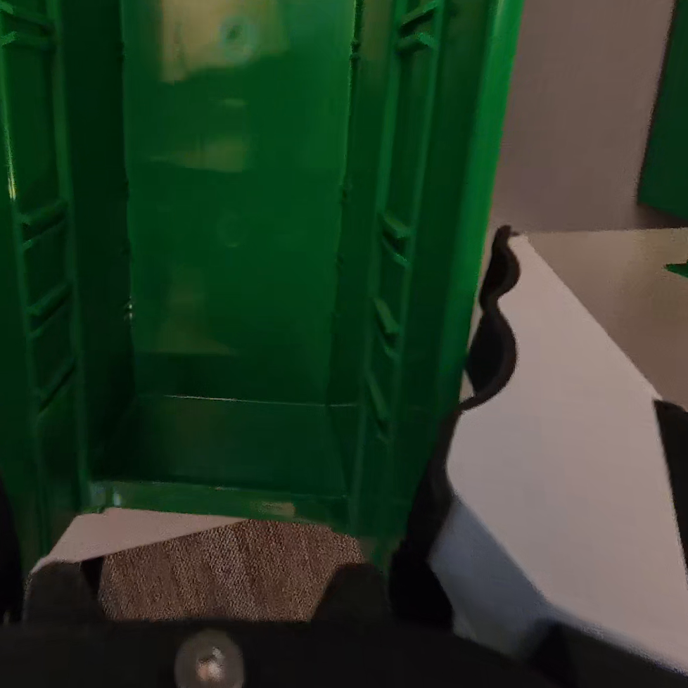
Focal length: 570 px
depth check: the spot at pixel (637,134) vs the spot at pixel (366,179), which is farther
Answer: the spot at pixel (637,134)
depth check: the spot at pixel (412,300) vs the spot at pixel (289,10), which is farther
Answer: the spot at pixel (289,10)
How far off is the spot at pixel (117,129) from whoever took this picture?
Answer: 6.2in
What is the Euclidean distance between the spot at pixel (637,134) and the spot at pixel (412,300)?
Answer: 6.2in
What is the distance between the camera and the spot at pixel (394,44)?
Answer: 5.4in
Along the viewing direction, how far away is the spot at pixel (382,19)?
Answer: 5.7in
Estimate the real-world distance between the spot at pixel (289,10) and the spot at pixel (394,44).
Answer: 1.6in
